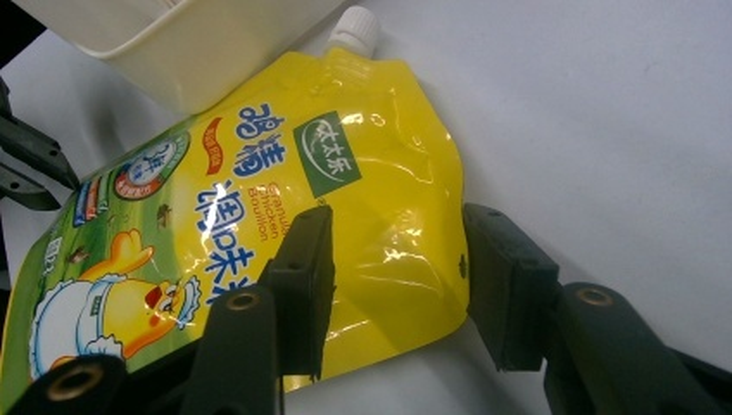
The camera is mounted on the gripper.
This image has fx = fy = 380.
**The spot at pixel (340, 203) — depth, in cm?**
Somewhere near 13.4 cm.

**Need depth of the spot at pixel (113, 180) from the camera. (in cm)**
Close to 17.7 cm.

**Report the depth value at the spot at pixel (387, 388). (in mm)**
113 mm or so.

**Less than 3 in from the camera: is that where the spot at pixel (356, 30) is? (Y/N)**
N.

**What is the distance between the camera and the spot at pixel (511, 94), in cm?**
About 14.4 cm.

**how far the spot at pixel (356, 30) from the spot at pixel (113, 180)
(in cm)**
13.3 cm or so.

